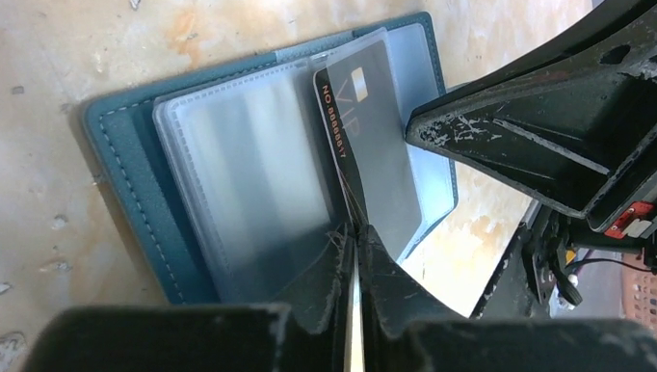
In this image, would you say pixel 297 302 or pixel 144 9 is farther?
pixel 144 9

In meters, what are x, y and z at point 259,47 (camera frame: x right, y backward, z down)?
(-0.021, -0.132, -0.044)

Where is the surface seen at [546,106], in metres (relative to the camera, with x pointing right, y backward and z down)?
(0.083, -0.153, -0.030)

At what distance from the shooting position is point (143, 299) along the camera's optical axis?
11.0 centimetres

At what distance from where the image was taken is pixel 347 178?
0.147 meters

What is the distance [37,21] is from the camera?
0.091 metres

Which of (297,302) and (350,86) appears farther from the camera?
(350,86)

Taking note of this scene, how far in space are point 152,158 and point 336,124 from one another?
6.1 centimetres

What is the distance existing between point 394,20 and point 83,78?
0.126 metres

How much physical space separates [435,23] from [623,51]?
9.9 cm

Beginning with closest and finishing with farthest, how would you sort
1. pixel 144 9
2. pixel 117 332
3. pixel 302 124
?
pixel 117 332 → pixel 144 9 → pixel 302 124

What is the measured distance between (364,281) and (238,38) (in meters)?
0.081

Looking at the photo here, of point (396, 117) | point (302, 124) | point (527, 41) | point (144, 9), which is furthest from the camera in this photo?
point (527, 41)

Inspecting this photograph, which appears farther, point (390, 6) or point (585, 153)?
point (390, 6)

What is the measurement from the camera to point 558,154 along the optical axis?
16.3 cm

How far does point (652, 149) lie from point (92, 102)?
6.75 inches

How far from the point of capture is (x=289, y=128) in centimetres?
13.1

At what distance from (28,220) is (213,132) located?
0.144 ft

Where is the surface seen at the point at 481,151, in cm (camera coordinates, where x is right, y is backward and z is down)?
(6.5, -17.2, -1.4)

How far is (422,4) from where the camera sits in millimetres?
199

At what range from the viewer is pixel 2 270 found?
0.089 meters

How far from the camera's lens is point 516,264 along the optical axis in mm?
314

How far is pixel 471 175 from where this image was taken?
0.251 meters
